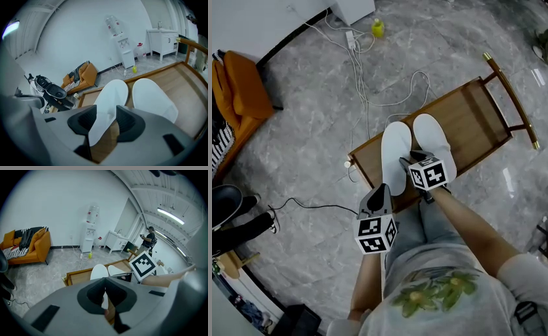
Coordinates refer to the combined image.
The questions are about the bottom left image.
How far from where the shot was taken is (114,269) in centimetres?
37.1

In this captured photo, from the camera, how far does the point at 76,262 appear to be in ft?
3.488

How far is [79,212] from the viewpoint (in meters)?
0.925

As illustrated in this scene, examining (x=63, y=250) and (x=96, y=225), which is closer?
(x=63, y=250)

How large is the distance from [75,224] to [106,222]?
3.221 ft

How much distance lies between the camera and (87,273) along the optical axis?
269 mm

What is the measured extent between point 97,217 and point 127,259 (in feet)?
4.030

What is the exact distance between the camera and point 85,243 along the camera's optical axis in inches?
50.65

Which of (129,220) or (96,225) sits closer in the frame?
(96,225)

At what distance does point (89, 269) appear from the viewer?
0.954 feet

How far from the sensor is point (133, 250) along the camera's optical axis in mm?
3182

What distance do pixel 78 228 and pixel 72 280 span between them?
1.373 m

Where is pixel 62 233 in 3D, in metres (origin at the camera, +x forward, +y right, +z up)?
(1.000, -1.056, 0.516)

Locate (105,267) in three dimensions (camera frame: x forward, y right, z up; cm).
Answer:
(33.4, 1.2, -10.2)

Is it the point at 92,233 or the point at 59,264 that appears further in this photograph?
the point at 92,233

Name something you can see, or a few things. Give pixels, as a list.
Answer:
- water dispenser (88,236)

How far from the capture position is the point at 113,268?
1.262 feet

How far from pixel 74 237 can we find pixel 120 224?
2.000 metres
